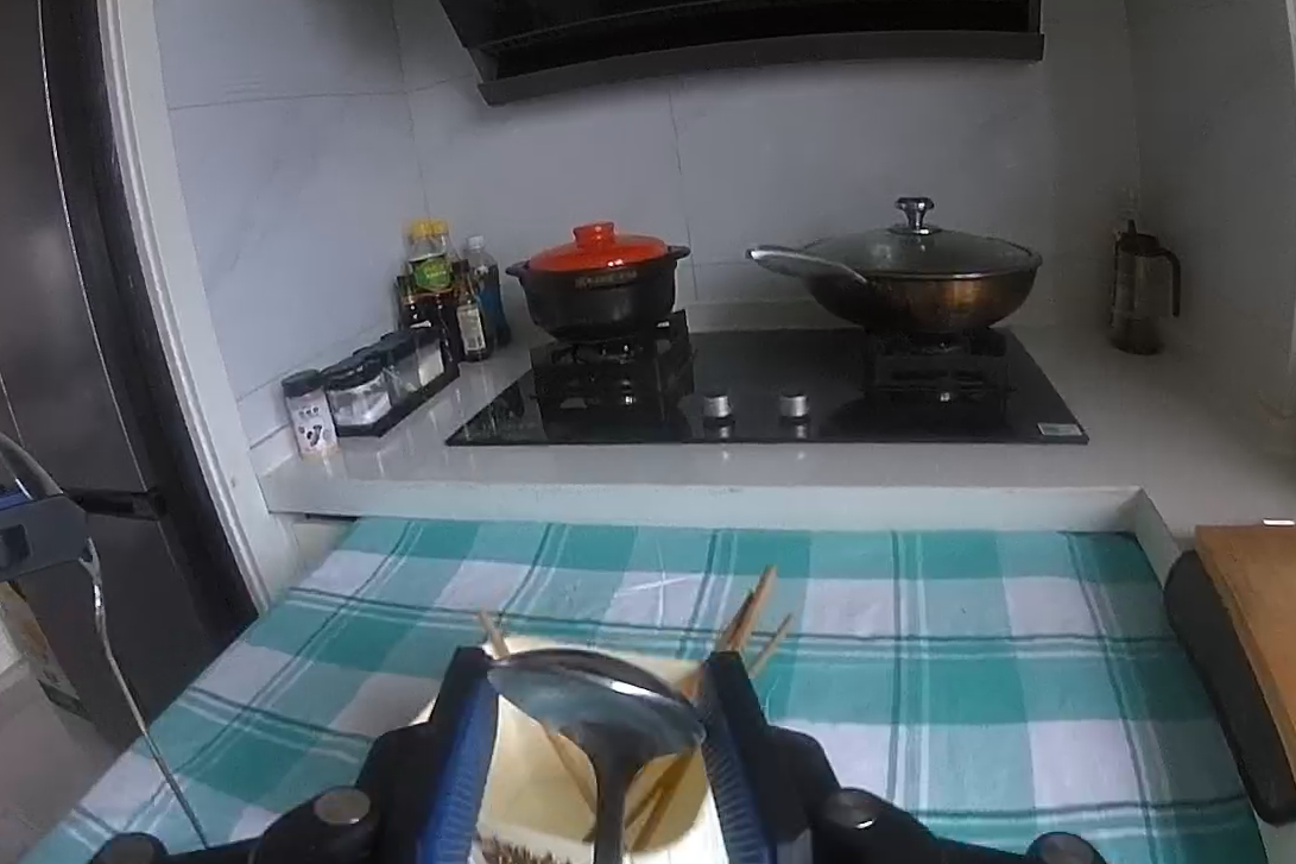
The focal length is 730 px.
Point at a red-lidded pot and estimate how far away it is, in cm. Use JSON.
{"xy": [608, 282], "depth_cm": 90.1}
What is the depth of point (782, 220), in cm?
111.1
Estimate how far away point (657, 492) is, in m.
0.724
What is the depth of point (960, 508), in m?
0.627
